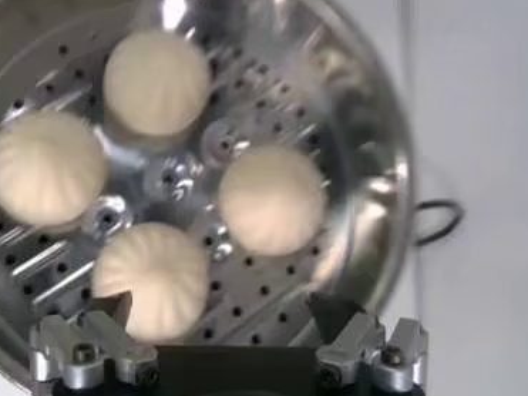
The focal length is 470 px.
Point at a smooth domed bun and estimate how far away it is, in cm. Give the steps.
Position in the image: (152, 261)
Opposite edges: (113, 238), (195, 321)
Apparent size = √((195 − 113)² + (321 − 238)²) = 117 px
Physical size ≈ 7.2 cm
Distance = focal length × physical size ÷ apparent size = 470 × 7.2 ÷ 117 = 28.9 cm
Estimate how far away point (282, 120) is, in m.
0.365
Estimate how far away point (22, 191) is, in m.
0.281
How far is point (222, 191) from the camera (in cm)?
33.3
